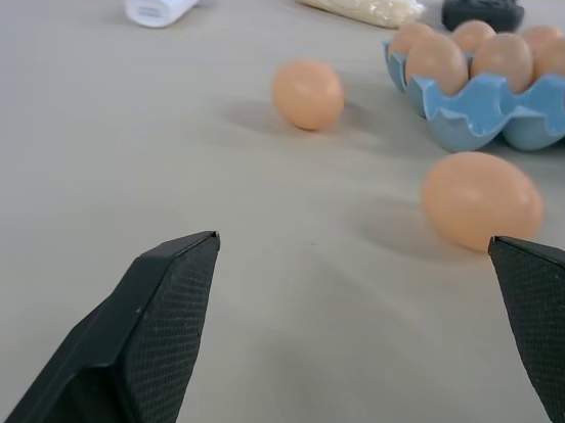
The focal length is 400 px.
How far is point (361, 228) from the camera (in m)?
0.177
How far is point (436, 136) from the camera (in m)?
0.242
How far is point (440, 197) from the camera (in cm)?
16.8
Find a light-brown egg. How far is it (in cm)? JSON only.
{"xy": [435, 57], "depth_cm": 25.2}
